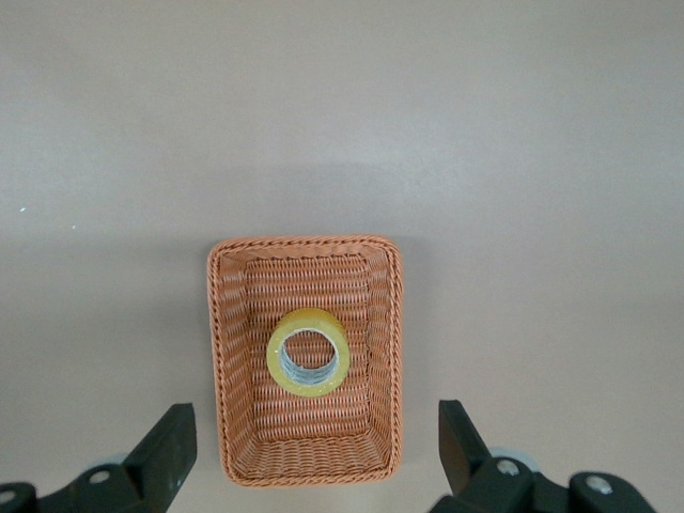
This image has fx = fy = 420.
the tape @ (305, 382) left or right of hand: left
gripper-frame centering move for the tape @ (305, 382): 4 centimeters to the left, then 15 centimeters down
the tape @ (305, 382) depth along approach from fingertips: 38 centimeters
